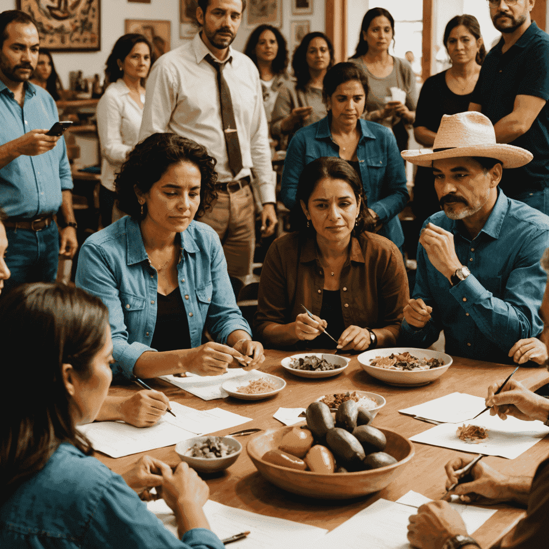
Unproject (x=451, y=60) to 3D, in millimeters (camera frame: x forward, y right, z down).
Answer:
(4567, 1028, -1247)

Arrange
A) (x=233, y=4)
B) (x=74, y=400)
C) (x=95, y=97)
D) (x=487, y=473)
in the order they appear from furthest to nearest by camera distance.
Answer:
(x=95, y=97), (x=233, y=4), (x=487, y=473), (x=74, y=400)

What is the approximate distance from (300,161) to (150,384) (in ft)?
6.36

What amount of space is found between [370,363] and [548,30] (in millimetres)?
5455

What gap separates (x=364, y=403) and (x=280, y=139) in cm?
372

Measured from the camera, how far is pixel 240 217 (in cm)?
405

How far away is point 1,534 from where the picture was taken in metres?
1.12

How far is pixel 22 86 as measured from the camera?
141 inches

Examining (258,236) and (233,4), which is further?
(258,236)

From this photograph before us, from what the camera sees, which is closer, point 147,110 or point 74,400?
point 74,400

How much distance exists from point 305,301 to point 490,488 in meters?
1.42

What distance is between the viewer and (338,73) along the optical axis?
3.72 meters

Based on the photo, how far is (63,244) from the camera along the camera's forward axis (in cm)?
375

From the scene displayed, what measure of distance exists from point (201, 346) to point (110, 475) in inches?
40.1

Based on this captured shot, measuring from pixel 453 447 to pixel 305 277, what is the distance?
1.18m

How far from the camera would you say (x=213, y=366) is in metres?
2.15

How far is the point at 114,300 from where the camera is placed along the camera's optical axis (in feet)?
7.90

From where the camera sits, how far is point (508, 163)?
9.57ft

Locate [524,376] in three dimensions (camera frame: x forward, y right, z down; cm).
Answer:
(228, 71, 29)

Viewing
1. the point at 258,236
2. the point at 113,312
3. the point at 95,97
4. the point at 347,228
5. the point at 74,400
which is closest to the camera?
the point at 74,400

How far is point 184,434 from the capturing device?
6.10 feet

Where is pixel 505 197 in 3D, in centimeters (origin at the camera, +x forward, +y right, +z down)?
(273, 80, -26)

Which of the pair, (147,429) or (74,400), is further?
(147,429)
